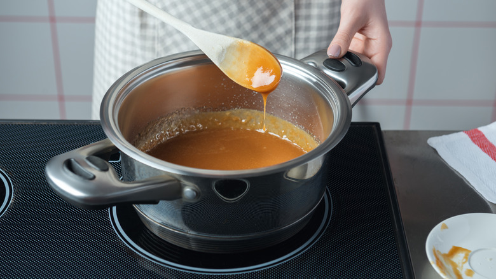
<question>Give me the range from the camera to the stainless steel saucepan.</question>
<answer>58.4 cm</answer>
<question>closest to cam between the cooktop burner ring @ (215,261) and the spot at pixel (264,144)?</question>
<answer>the cooktop burner ring @ (215,261)</answer>
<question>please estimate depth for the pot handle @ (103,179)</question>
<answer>57.5 cm</answer>
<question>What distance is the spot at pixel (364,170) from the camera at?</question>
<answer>74.3 cm</answer>
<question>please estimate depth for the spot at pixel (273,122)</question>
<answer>80.3 cm</answer>
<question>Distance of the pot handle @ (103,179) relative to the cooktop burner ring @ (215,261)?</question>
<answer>12.7 cm</answer>
